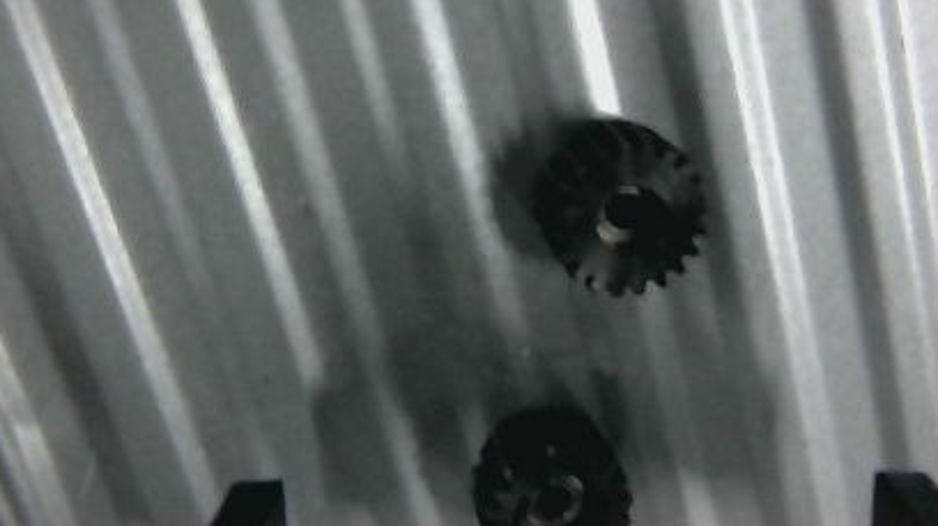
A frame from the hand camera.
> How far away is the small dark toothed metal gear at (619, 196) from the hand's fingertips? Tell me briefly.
Looks like 0.051 m.
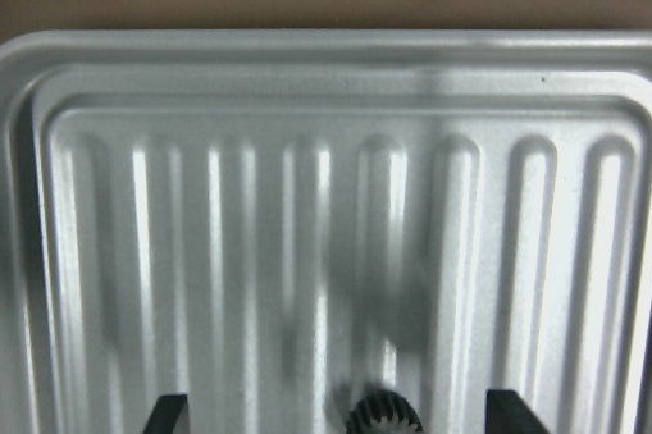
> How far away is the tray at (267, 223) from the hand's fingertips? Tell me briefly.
Looks like 0.055 m.
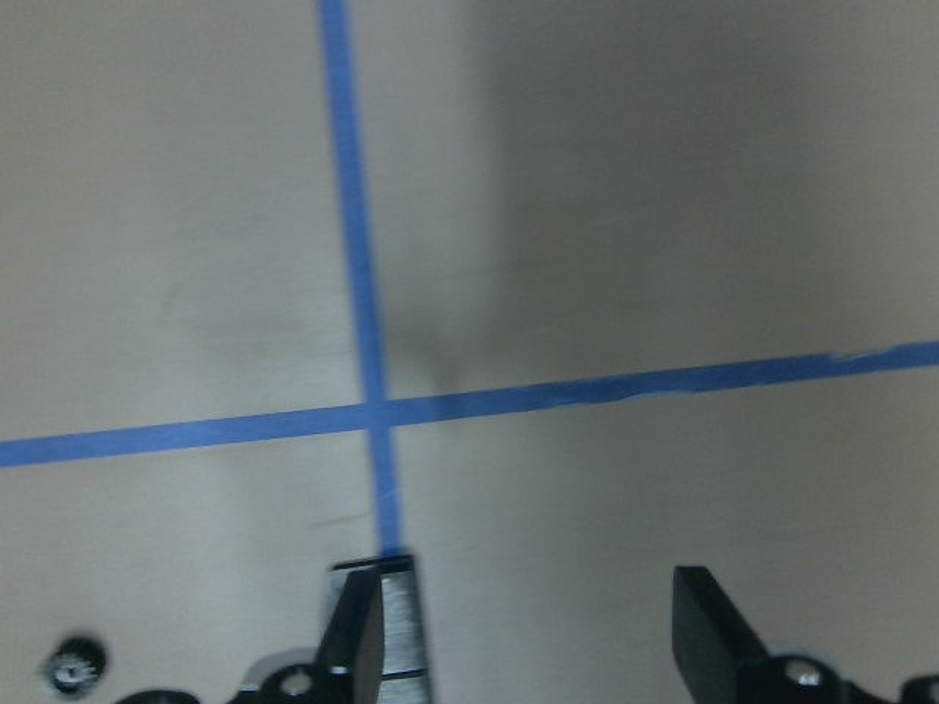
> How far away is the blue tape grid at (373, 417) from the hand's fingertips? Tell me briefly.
Looks like 0.116 m.
